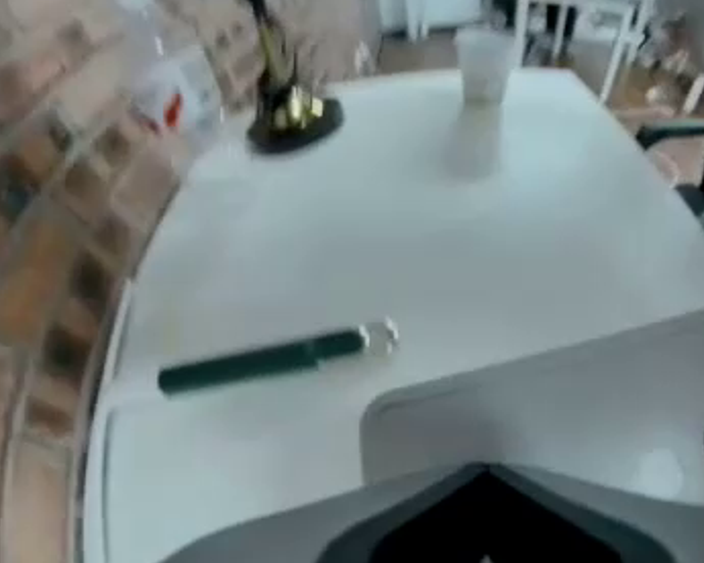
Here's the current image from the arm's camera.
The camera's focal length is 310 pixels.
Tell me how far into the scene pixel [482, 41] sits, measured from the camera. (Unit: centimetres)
About 28.8 centimetres from the camera.
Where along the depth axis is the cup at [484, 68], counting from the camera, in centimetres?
Approximately 30.6 centimetres.
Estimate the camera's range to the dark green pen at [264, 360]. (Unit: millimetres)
194 millimetres or so.
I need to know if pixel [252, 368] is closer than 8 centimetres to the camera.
No
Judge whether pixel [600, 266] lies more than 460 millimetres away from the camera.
No
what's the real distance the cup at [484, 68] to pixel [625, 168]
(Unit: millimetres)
The distance is about 201 millimetres.
